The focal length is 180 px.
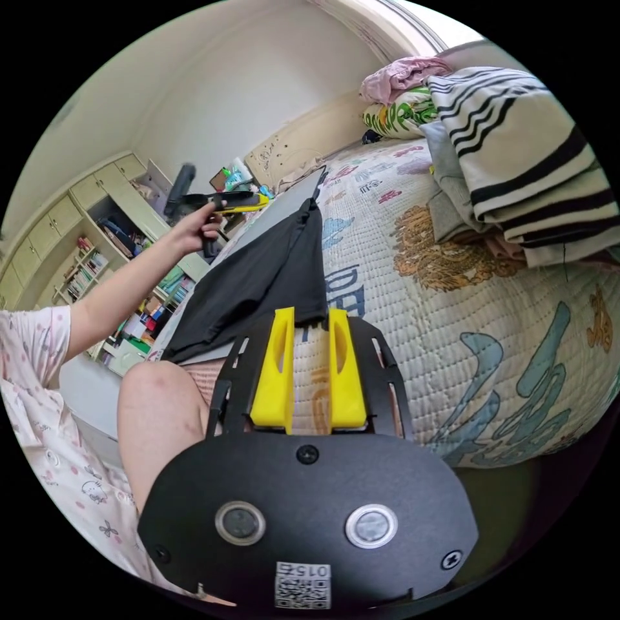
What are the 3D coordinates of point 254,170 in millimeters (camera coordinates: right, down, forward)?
(-867, -2436, 2474)

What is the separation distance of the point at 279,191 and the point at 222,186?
1.46 metres

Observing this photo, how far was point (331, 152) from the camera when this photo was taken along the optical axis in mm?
2102

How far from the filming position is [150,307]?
2.62 metres

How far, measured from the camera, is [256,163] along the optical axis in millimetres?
2380

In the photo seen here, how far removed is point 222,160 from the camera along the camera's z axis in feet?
7.69

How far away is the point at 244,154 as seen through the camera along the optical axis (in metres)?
2.30

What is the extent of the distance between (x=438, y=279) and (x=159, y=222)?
172.82 inches

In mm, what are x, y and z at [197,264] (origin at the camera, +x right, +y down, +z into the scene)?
(-2325, -1059, 3449)

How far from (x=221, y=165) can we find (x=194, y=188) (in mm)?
825

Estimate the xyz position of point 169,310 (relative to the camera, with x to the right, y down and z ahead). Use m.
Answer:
(-2.480, -0.047, 2.773)

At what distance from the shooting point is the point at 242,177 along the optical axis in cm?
250.1

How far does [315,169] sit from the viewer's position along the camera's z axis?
76.42 inches

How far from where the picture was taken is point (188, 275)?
3235 mm

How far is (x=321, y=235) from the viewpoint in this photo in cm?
45.0
